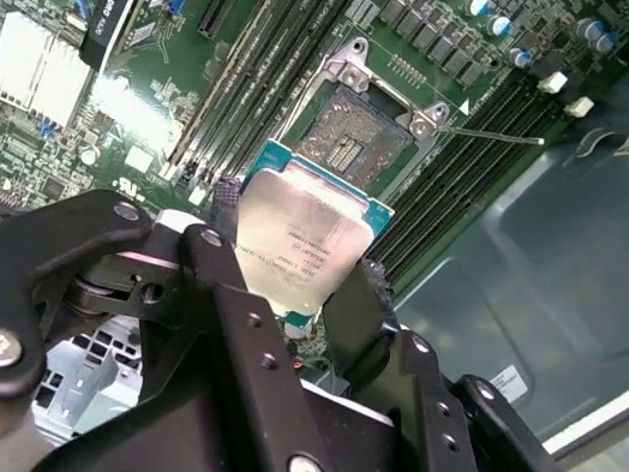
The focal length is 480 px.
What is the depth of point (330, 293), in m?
0.15
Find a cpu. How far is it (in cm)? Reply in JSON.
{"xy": [315, 234], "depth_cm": 14.3}
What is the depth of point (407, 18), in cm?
22.5
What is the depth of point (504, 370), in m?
0.22
